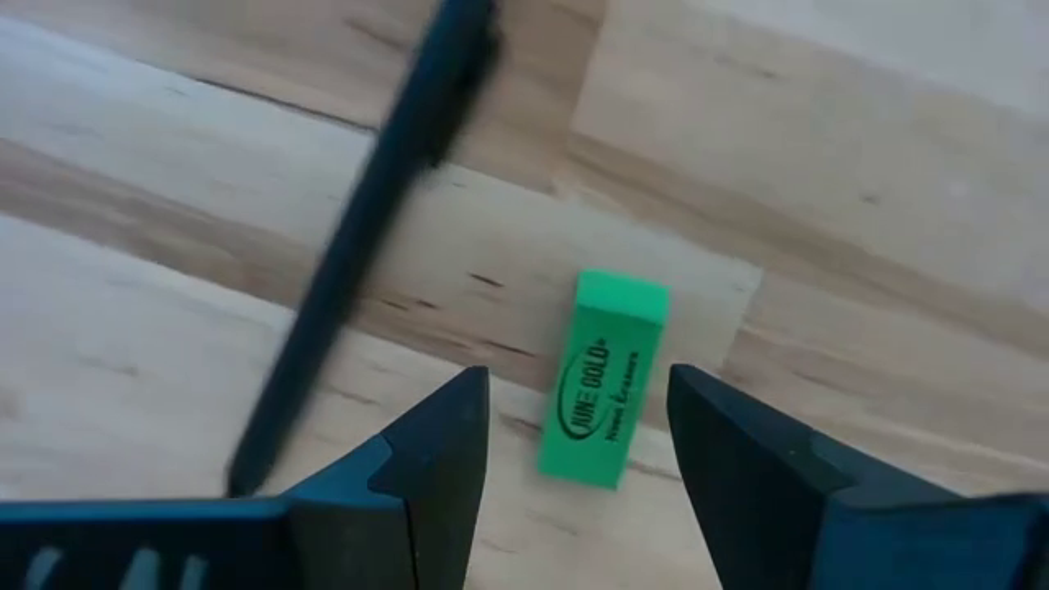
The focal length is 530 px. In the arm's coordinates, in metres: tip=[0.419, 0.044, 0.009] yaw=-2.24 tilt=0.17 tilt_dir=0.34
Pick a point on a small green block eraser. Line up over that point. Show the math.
Small green block eraser: pixel (605, 402)
Spot straight below the gripper: (587, 373)
Offset right in the picture ≈ 0.004 m
Offset up in the picture ≈ -0.007 m
Picture right, in the arm's axes = (cos(yaw), sin(yaw)) = (cos(-2.24), sin(-2.24)) = (-0.620, -0.784)
Picture up, in the arm's axes = (-sin(yaw), cos(yaw)) = (0.784, -0.620)
Move = offset right × picture right + offset up × picture up = 0.004 × (-0.620, -0.784) + (-0.007) × (0.784, -0.620) = (-0.008, 0.001) m
Target = tip + move = (0.419, 0.044) + (-0.008, 0.001) = (0.411, 0.045) m
Distance to move = √((-0.008)² + 0.001²) = 0.008 m
Already lined up (within 0.02 m)? 0.008 < 0.02, so yes
